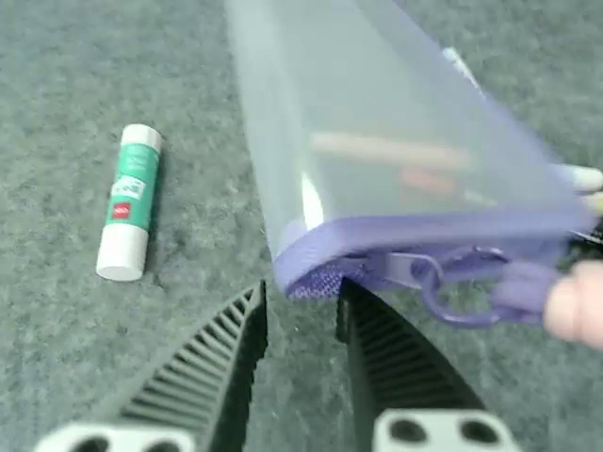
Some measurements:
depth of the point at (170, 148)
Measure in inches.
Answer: Maybe 9.4 in.
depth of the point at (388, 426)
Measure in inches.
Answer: Maybe 2.7 in.
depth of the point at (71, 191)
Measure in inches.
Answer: Maybe 9.0 in.
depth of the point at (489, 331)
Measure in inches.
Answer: Maybe 7.1 in.
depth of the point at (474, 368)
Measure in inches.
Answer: Maybe 6.8 in.
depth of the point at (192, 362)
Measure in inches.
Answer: Maybe 3.7 in.
